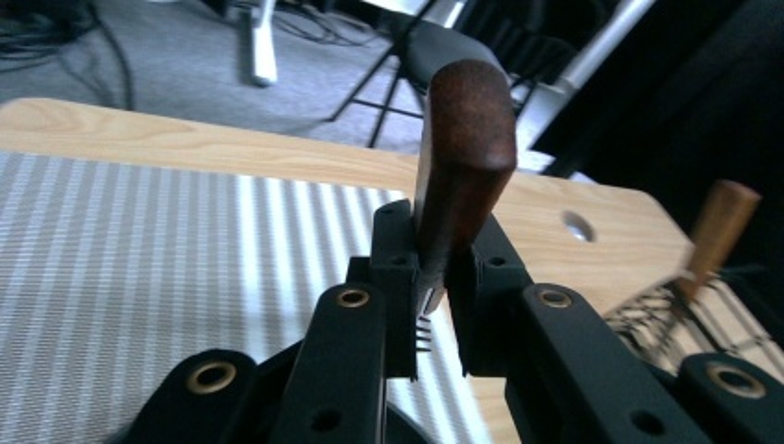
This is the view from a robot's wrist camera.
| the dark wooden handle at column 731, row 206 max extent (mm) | 74 |
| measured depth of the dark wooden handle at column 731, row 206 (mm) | 212 |
